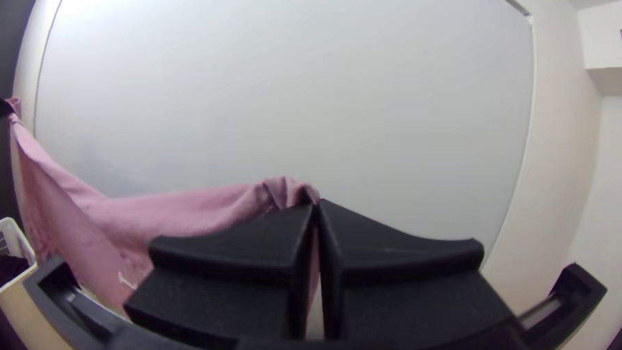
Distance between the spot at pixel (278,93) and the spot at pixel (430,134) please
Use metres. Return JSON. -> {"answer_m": 0.348}
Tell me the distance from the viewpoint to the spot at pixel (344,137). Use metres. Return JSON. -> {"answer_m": 0.487}
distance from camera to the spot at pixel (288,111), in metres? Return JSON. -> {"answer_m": 0.470}
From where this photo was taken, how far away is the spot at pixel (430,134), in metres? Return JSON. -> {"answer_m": 0.489}
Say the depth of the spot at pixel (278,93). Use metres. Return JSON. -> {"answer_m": 0.459}
